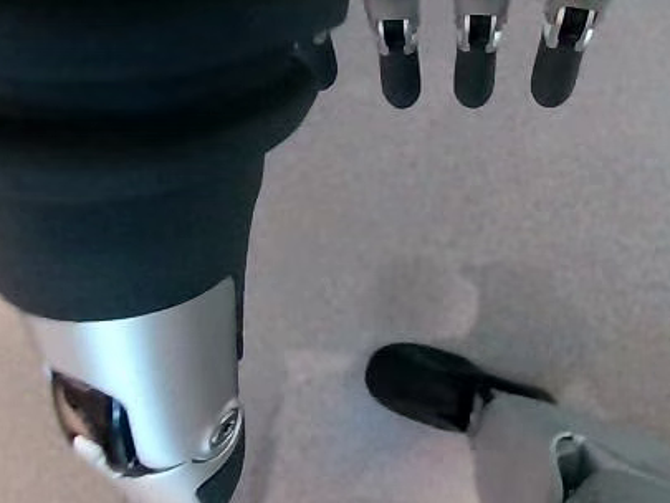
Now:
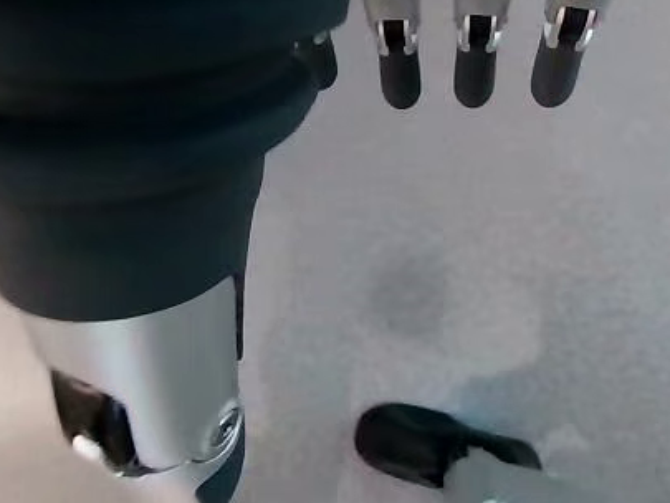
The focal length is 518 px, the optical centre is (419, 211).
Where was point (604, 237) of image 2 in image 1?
[655, 205]
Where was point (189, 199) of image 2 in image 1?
on the gripper
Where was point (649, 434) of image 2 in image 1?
[669, 411]
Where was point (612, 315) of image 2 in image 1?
[651, 286]
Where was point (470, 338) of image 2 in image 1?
[498, 286]
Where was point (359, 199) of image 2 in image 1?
[401, 124]
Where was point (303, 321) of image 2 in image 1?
[322, 241]
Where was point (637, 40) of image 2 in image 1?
out of view
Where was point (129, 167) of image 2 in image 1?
on the gripper
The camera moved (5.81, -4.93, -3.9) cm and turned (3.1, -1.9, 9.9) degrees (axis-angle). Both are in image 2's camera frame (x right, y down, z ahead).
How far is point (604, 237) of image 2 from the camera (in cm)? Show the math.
Same point in image 1: (655, 205)
Lens distortion: small
Corrected for the turn = (655, 205) rotated by (-3.1, 1.9, -9.9) degrees = (673, 190)
Parallax in x = 673 - 604 = 69 px
Pixels from centre = 673 - 419 = 254 px
Depth = (focal length * move right - pixels from centre * move ahead) / parallax = (518 * 5.81 - 254 * (-3.9)) / 69 = (3009.58 - (-990.6)) / 69 = 4000.18 / 69 = 58.0 cm
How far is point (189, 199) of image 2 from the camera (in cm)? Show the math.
Same point in image 1: it moves with the camera, so can't triangulate
Depth by eye: about 7.8 cm
